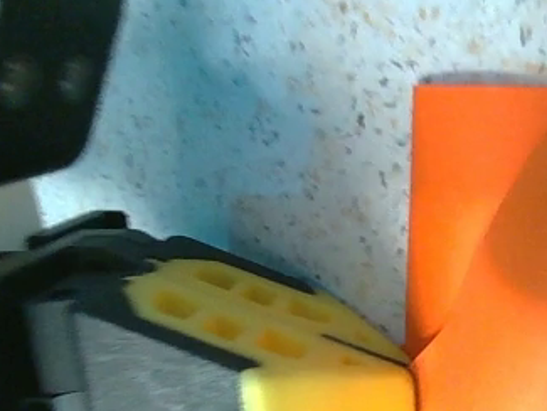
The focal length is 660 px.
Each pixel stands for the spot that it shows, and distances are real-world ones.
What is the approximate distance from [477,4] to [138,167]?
0.463ft

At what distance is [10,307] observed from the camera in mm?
136

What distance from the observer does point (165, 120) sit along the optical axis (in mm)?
216

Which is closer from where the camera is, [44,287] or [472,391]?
[472,391]

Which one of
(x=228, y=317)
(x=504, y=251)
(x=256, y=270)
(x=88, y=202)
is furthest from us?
(x=88, y=202)

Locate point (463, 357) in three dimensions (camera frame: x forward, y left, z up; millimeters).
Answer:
(118, -35, -28)

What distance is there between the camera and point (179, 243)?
0.167 m

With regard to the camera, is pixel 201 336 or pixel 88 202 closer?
pixel 201 336

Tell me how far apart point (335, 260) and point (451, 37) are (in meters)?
0.060

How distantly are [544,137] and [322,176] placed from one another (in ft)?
0.218

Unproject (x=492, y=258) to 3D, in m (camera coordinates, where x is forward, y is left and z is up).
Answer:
(0.111, -0.038, -0.009)

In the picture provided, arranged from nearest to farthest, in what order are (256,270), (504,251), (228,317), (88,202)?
1. (504,251)
2. (228,317)
3. (256,270)
4. (88,202)

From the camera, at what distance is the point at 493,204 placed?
121 mm

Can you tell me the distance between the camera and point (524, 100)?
4.50 inches

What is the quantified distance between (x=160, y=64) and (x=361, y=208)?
3.64 inches

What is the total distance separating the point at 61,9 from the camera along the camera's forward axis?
136mm

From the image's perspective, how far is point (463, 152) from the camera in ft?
0.412

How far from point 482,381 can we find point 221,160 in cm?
10.6

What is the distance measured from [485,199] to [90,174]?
0.180 meters

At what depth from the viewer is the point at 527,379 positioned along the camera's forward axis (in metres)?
0.103

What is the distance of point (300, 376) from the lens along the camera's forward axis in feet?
0.395

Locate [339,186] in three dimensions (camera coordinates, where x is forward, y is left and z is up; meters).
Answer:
(0.157, -0.016, 0.004)

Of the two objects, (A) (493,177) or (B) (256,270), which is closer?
(A) (493,177)
